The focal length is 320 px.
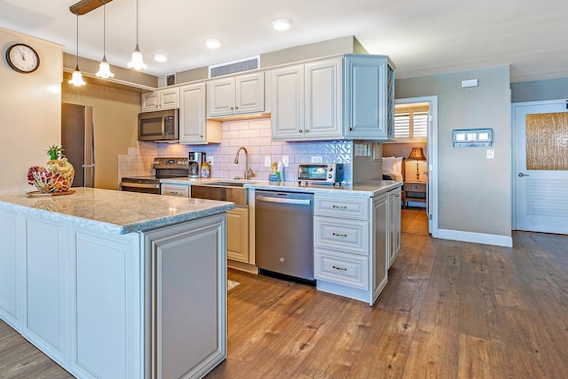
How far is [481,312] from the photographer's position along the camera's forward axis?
2.39m

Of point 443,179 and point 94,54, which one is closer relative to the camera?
point 94,54

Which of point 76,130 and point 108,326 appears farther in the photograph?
point 76,130

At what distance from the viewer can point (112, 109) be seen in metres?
4.33

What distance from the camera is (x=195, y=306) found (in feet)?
5.17

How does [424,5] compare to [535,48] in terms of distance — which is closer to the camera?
[424,5]

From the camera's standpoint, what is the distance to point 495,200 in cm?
427

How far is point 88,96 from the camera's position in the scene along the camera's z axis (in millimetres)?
4075

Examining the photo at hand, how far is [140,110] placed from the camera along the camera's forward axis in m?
4.70

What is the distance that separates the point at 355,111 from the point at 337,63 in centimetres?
47

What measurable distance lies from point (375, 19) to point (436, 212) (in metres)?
2.98

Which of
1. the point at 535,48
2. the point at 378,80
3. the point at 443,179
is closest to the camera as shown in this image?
the point at 378,80

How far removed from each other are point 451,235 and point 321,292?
2774 millimetres

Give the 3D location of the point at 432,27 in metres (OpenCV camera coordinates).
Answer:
(1.40, -1.53, 3.01)

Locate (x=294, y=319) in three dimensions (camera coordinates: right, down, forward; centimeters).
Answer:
(8, 93, 230)

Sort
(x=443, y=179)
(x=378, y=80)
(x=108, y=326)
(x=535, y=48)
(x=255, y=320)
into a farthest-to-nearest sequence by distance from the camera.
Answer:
1. (x=443, y=179)
2. (x=535, y=48)
3. (x=378, y=80)
4. (x=255, y=320)
5. (x=108, y=326)

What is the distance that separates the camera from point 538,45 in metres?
3.47

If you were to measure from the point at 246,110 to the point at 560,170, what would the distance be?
486cm

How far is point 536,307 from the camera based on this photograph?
246 cm

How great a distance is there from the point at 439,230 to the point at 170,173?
3.99 meters

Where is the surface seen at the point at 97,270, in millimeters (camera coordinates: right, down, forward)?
(-846, 367, 1461)

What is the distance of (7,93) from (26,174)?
60 centimetres

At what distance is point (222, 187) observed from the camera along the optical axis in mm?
3241
